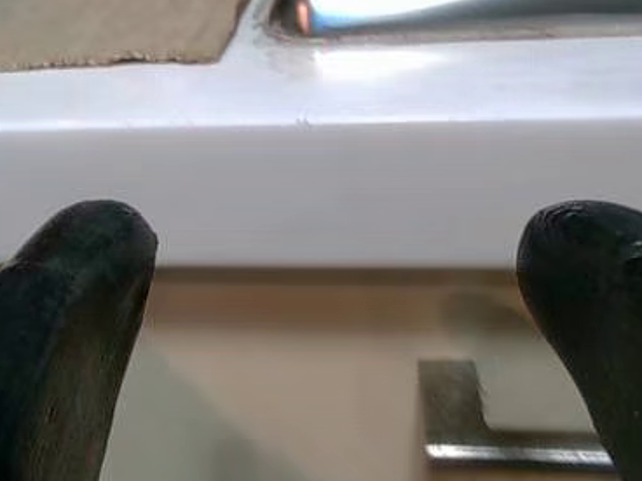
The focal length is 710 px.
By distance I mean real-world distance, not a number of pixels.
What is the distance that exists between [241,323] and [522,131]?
0.282ft

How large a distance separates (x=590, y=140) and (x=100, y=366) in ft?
0.32

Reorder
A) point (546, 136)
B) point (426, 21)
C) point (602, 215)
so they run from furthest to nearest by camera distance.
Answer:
point (426, 21)
point (546, 136)
point (602, 215)

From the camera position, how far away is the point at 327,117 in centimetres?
13.7

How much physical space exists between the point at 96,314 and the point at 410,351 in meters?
0.12

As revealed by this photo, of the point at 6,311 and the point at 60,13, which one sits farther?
the point at 60,13

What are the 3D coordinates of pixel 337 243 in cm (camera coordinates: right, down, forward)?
(0.3, 0.0, 14.8)

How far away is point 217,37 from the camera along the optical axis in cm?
17.5

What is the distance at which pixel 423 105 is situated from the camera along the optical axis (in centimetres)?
13.9

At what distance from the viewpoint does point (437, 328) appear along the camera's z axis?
6.87 inches

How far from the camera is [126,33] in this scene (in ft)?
0.60

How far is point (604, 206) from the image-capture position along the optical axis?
0.308ft

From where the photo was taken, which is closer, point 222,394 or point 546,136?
point 546,136

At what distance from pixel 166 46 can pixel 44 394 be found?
0.421 ft

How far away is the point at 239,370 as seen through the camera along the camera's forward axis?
0.628 feet

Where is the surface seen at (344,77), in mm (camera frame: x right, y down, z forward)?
(5, -36, 152)

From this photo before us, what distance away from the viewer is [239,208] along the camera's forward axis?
145mm

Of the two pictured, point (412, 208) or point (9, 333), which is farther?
point (412, 208)

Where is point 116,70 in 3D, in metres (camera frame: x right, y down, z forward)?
(-0.050, -0.041, 0.164)

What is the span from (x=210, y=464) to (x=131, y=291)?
14.1cm

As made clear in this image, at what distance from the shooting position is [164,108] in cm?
14.4

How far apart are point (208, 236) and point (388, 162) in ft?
0.14

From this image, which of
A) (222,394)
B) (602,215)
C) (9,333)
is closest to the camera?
(9,333)
